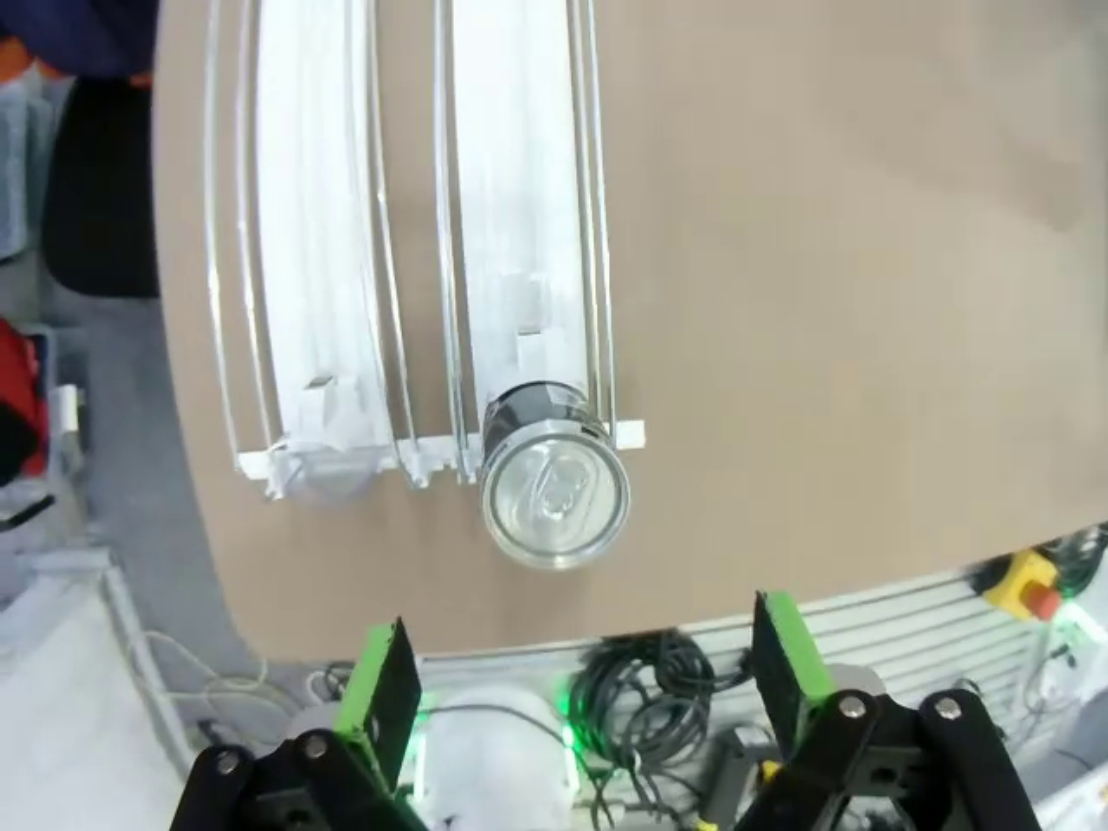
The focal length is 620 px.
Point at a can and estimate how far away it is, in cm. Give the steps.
Position in the image: (556, 489)
Endpoints: (480, 475), (625, 475)
Size in pixels = 625 - 480 = 145 px
Physical size ≈ 5.3 cm
Depth = focal length * physical size / size in pixels = 620 * 5.3 / 145 = 22.7 cm
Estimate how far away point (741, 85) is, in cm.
32.3
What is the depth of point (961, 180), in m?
0.351
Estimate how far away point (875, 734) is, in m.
0.092
